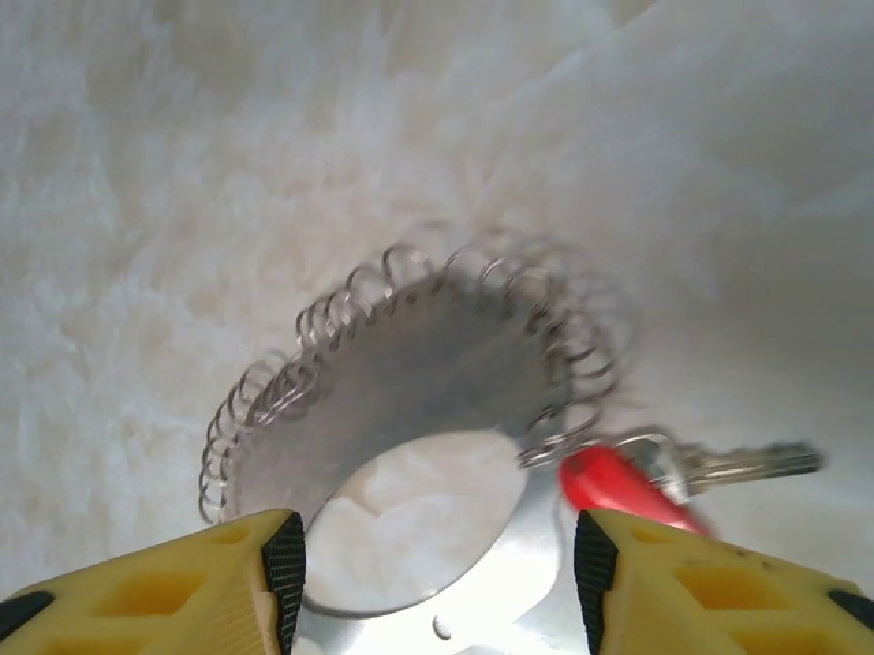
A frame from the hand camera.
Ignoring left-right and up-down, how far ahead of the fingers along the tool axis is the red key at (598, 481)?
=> approximately 5.1 cm
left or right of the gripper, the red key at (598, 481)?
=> right
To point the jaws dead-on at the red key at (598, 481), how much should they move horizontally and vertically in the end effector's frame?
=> 4.6 cm to the right, 3.3 cm down
